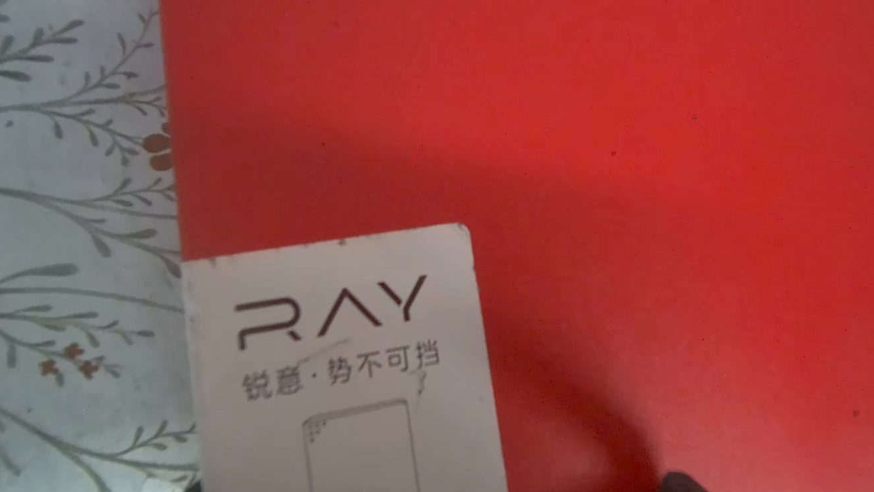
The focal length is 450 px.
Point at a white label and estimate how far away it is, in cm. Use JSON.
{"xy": [346, 404], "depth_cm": 8.7}
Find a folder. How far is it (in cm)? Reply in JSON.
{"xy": [677, 128], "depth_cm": 9.9}
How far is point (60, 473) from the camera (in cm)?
11.4
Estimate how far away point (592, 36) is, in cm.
9.9
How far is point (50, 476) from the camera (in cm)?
11.4
